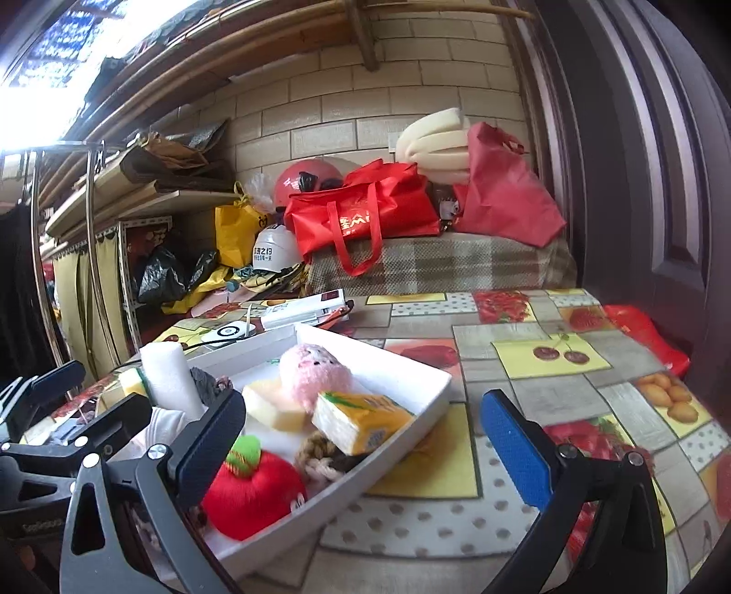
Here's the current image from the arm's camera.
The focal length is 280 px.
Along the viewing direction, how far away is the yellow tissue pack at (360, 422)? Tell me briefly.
178 millimetres, roughly.

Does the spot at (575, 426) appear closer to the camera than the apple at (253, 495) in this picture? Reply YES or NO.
NO

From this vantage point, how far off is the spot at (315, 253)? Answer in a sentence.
Its depth is about 743 millimetres.

